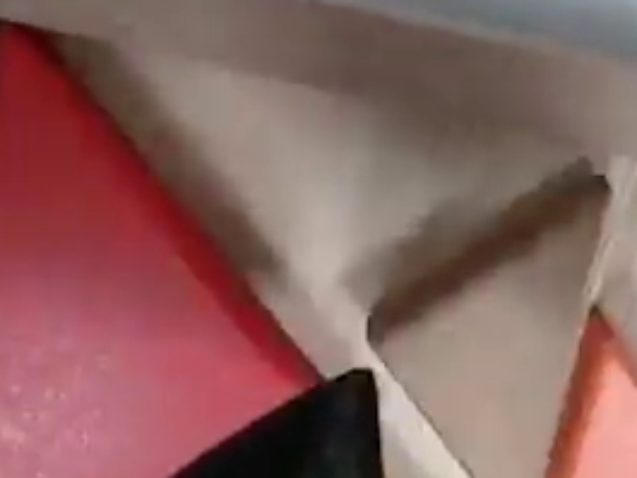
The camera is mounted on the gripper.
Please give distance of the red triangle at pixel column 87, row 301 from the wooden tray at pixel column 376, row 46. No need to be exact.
0.05 m

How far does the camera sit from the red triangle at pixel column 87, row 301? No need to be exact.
0.13 m

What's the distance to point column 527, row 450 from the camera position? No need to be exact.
0.14 m

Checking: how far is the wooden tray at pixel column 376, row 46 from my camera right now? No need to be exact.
0.12 m

